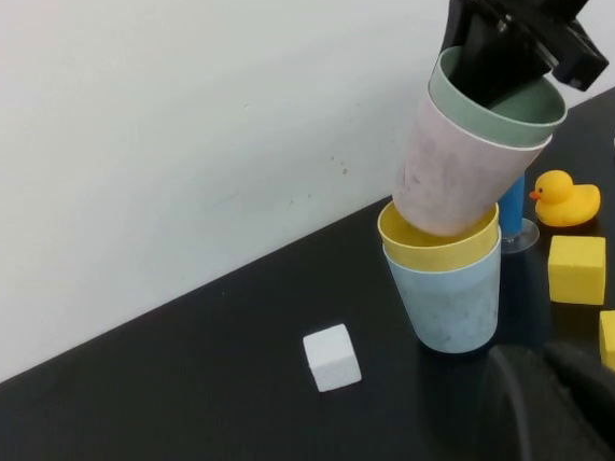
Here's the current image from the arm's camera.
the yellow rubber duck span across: 2 inches.
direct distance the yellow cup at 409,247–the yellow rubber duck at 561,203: 8 inches.
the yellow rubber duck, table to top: 2 inches.
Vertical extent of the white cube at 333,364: 1 inch.
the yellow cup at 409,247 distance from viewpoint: 17 inches.
